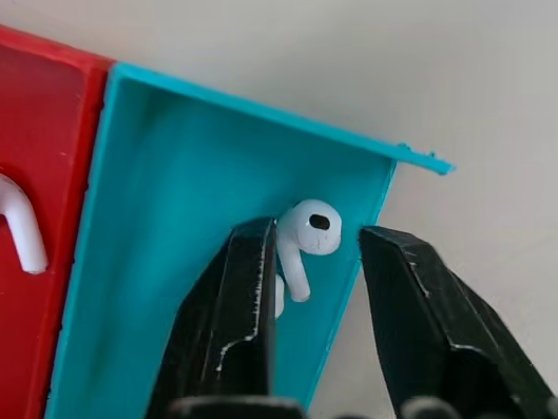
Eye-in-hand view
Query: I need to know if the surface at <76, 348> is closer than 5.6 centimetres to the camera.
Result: no
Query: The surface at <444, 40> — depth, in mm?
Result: approximately 108 millimetres
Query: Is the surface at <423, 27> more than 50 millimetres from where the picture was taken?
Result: yes
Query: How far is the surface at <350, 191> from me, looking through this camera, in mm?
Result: approximately 112 millimetres
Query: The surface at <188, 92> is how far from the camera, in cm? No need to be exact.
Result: approximately 7 centimetres
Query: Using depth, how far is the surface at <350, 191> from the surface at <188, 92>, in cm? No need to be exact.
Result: approximately 6 centimetres
